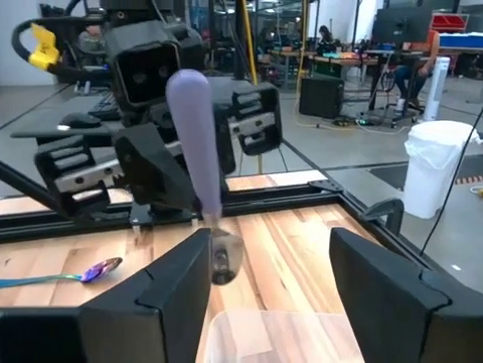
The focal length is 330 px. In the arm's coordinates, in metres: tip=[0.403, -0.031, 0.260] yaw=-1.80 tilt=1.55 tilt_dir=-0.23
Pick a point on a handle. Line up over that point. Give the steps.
Handle: at (193, 127)
Spot straight below the gripper: below the image
Error right in the image ~ -0.035 m
Error up in the image ~ 0.048 m
Image right, in the arm's axes = (cos(yaw), sin(yaw)) = (cos(-1.80), sin(-1.80)) = (-0.227, -0.974)
Image up, in the arm's axes = (-sin(yaw), cos(yaw)) = (0.974, -0.227)
Move = error right * image right + error up * image up = -0.035 * (-0.227, -0.974) + 0.048 * (0.974, -0.227) = (0.055, 0.023) m
New position = tip + move = (0.403, -0.031) + (0.055, 0.023) = (0.458, -0.008) m
Length of the move = sqrt(0.055**2 + 0.023**2) = 0.060 m
Lined up already (within 0.02 m)? 0.060 >= 0.02, so no
